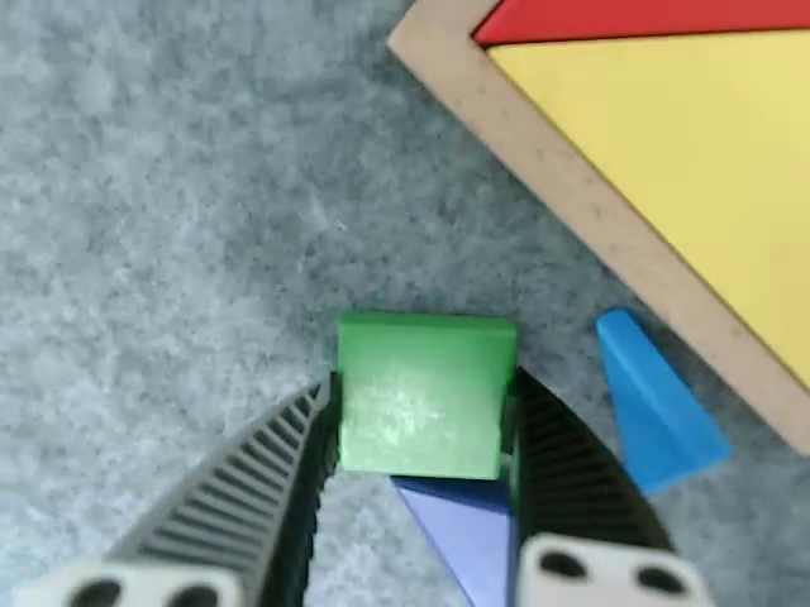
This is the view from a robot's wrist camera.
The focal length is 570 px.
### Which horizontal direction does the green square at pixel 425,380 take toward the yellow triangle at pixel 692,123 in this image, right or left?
right

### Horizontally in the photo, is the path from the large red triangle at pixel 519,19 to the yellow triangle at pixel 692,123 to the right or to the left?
right

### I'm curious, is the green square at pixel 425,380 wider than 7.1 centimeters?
nope

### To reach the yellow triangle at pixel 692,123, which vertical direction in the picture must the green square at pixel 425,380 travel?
up

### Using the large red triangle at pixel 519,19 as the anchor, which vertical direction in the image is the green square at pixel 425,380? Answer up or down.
down

